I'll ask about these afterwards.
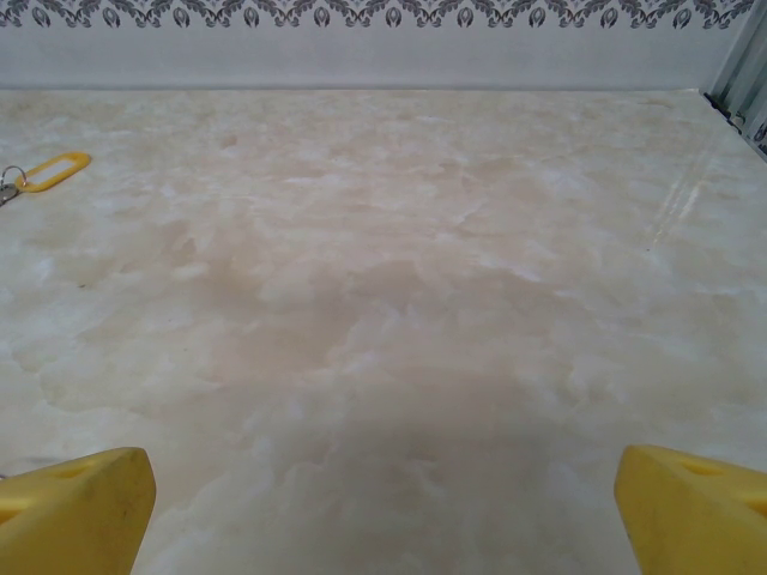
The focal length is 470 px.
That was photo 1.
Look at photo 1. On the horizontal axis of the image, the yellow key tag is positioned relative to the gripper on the left.
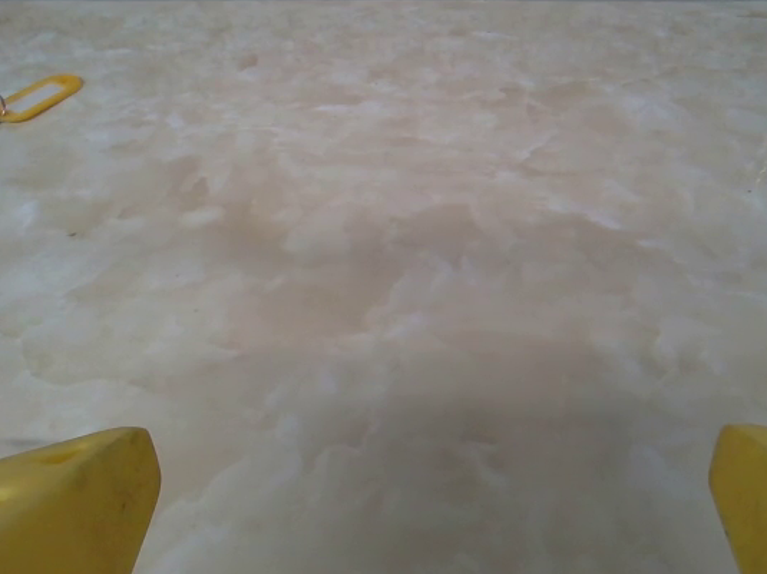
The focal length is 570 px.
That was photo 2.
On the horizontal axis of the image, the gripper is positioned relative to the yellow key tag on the right.
